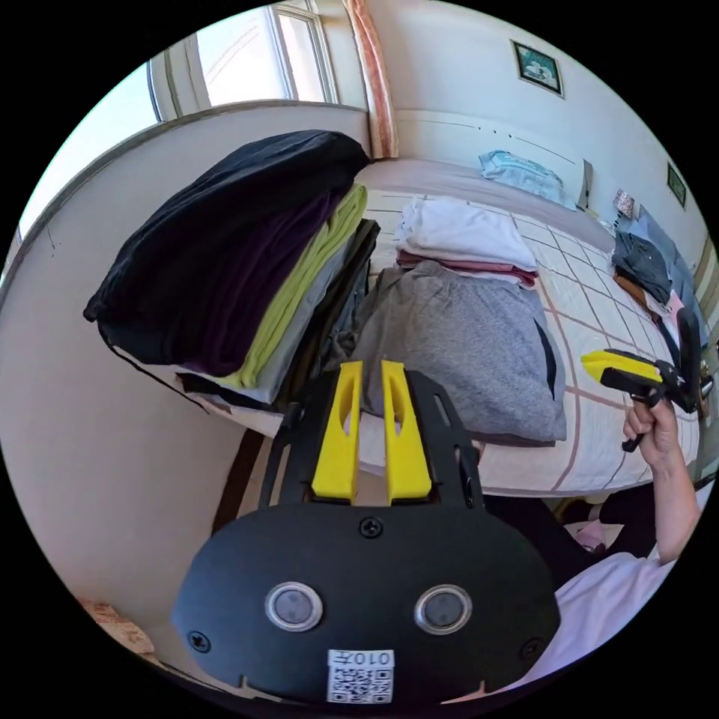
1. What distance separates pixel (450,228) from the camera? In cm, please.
Approximately 42.4 centimeters
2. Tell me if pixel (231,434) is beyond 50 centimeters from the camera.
Yes
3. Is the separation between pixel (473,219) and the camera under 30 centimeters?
No
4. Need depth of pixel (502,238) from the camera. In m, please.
Approximately 0.393 meters
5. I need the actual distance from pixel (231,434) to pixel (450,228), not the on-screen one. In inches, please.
Approximately 43.5 inches
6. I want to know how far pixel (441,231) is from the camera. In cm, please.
Approximately 41.9 centimeters
